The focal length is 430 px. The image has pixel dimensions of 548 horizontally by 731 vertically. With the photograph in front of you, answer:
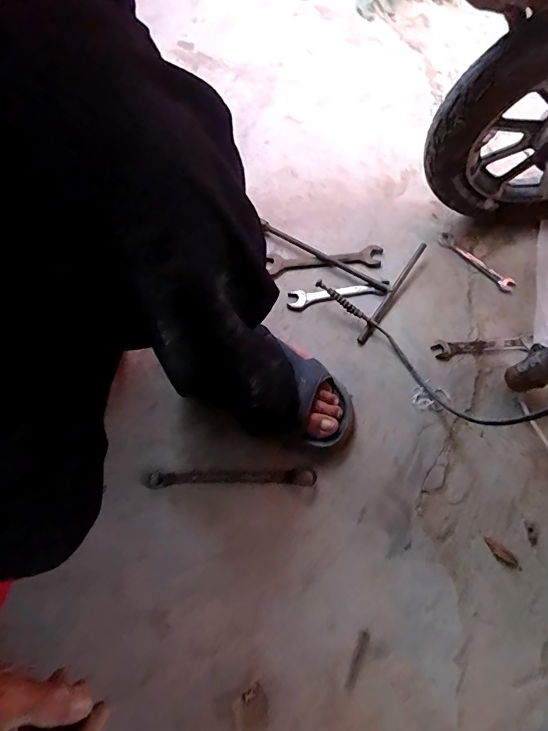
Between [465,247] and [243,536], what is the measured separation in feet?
1.849

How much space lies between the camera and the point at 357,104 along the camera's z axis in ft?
2.798

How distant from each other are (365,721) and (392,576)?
146 millimetres

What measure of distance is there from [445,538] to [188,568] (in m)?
0.318

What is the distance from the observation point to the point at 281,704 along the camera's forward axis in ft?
1.558

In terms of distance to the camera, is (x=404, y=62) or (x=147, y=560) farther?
(x=404, y=62)

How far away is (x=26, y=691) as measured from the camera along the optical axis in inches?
11.99

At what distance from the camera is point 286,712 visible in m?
0.471

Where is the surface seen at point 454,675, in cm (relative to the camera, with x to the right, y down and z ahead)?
(20.1, 34.4, 47.4)

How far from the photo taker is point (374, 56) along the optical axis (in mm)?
904

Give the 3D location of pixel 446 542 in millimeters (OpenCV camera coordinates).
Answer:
(211, 217, 523)

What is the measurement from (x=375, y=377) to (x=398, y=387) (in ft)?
0.115

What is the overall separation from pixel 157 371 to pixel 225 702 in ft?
1.334

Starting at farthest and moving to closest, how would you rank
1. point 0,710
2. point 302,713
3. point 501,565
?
point 501,565
point 302,713
point 0,710

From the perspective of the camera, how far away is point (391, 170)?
766mm

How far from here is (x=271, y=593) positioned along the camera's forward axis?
1.670ft

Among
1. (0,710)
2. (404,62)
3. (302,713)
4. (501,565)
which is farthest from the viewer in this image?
(404,62)

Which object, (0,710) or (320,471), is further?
(320,471)

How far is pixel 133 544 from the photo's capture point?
540mm

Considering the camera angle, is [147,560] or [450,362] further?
[450,362]

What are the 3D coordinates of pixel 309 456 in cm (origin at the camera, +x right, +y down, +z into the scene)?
(4.6, 12.0, 56.0)

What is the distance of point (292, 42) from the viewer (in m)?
0.933

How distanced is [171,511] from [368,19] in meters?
1.085
